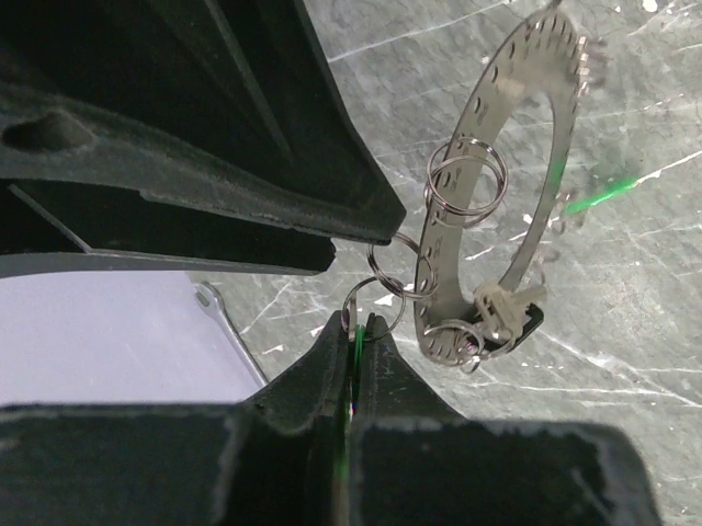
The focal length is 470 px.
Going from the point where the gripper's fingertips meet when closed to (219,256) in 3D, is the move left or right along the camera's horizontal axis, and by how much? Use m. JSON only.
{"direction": "left", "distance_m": 0.036}

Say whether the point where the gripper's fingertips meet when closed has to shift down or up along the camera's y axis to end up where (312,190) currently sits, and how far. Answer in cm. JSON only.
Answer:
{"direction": "up", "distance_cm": 3.3}

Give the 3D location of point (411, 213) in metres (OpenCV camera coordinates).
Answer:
(0.050, -0.041, 0.386)

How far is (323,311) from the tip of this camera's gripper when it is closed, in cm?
36.1

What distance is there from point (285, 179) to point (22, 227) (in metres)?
0.051

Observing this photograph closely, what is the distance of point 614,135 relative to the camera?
0.275 m

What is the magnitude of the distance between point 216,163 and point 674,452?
0.398 metres

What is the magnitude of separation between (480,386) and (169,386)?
1.241 ft

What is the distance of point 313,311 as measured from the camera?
517 millimetres

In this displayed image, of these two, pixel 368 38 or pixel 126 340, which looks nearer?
pixel 368 38

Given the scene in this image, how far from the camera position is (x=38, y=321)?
1.734ft

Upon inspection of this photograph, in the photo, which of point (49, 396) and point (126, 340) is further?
point (126, 340)

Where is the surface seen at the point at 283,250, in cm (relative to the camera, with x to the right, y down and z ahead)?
(-1.8, -0.3, 12.9)

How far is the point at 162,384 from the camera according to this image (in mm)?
583

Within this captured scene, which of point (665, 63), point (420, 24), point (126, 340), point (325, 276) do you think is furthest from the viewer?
point (126, 340)

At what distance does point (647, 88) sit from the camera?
255mm

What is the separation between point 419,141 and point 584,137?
0.118m

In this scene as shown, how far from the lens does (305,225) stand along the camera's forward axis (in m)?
0.102

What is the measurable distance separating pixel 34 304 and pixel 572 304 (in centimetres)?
54.1

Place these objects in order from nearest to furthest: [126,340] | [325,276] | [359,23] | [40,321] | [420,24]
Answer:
[420,24]
[359,23]
[325,276]
[40,321]
[126,340]

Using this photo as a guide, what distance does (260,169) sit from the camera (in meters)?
0.091

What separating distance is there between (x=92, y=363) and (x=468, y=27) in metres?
0.513

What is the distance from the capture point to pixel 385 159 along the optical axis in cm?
38.0

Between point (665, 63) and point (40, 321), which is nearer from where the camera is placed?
point (665, 63)

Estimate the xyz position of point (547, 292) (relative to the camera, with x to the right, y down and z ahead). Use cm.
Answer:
(14.7, 2.2, 34.3)

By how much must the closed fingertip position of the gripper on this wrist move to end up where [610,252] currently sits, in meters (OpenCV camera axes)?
(0.169, -0.025, 0.155)

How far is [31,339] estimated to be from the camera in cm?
51.8
